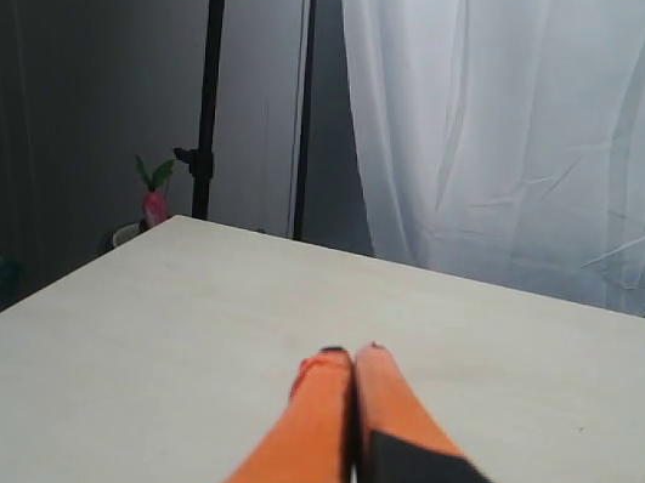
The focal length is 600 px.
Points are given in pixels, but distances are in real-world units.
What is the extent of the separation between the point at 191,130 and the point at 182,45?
156 millimetres

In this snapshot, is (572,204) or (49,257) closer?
(572,204)

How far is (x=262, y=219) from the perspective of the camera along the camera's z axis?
118.6cm

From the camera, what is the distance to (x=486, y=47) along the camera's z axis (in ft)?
2.268

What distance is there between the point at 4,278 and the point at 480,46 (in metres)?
0.970

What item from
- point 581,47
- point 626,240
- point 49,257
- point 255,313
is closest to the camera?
point 255,313

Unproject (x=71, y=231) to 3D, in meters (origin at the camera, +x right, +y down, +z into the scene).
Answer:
(-0.551, -0.023, 1.346)

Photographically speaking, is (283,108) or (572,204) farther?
(283,108)

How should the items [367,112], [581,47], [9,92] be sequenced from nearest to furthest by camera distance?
[581,47], [367,112], [9,92]

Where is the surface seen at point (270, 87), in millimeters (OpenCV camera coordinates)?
(-94, -279, 1086)

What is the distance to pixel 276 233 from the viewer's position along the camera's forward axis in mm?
1186

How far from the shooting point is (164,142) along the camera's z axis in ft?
3.923

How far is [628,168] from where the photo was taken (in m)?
0.690

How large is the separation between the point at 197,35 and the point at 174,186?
284 mm

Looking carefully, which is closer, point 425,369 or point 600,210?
point 425,369

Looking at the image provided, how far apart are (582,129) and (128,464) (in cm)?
59.0

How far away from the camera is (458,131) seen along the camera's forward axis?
73.8 centimetres

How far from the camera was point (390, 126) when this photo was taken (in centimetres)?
79.6

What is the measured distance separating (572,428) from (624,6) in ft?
1.494

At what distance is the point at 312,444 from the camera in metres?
0.081

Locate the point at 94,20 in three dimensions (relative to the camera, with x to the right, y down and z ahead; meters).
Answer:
(-0.431, -0.420, 1.154)

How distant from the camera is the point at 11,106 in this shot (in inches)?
50.02

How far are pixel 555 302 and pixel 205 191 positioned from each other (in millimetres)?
474
